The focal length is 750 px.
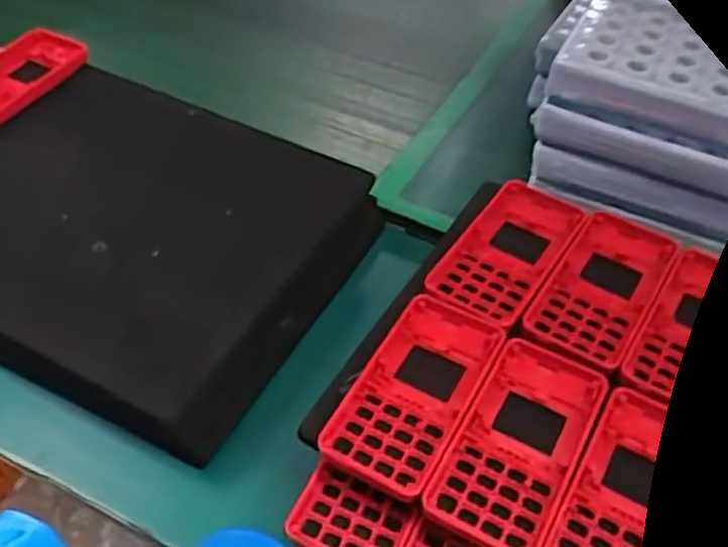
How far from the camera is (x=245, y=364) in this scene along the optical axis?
49.1 cm

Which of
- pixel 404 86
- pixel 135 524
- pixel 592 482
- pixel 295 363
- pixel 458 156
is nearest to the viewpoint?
pixel 592 482

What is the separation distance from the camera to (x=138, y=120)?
606 mm

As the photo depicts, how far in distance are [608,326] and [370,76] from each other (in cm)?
38.4

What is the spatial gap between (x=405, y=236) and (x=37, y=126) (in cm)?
30.4

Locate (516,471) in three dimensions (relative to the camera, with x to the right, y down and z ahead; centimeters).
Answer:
(8.1, 10.6, 39.9)

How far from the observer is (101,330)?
470 mm

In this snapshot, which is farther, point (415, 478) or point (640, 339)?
point (640, 339)

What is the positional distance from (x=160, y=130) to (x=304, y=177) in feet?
0.421

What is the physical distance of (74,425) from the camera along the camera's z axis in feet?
1.621

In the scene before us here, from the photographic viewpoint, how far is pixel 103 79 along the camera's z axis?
637mm

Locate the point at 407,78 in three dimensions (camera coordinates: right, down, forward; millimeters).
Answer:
(44, -194, 742)

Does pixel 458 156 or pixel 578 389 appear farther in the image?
pixel 458 156

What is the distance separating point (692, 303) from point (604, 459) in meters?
0.137

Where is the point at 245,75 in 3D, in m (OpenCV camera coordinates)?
(-0.120, -0.200, 0.757)

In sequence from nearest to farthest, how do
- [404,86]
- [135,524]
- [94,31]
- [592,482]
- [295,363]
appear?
[592,482]
[135,524]
[295,363]
[404,86]
[94,31]

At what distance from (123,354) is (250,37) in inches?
16.88

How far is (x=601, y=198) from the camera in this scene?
21.65 inches

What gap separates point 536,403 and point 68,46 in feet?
1.631

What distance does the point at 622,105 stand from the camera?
19.57 inches

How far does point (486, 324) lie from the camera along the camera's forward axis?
455 millimetres

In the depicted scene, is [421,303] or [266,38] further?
[266,38]

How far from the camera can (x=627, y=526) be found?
1.247 feet
